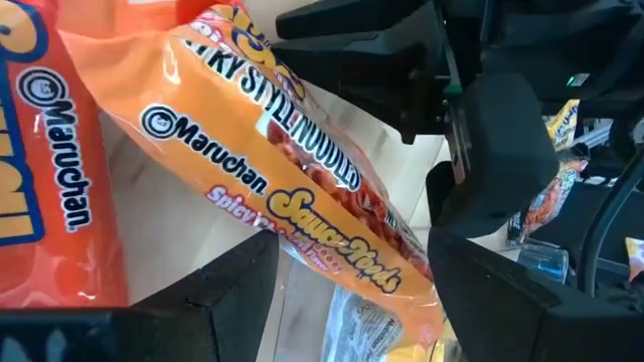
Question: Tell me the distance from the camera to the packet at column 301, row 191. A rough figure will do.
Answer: 4 inches.

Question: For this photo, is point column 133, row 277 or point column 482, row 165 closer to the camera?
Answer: Point column 482, row 165.

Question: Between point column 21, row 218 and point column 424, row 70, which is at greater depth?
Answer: Point column 424, row 70.

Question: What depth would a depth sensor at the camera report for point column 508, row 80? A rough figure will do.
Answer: 4 inches.

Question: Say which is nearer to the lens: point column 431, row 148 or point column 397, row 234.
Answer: Point column 397, row 234.

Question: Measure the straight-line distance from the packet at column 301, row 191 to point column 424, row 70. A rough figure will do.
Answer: 3 inches.

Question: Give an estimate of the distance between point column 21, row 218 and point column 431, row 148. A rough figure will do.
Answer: 11 inches.

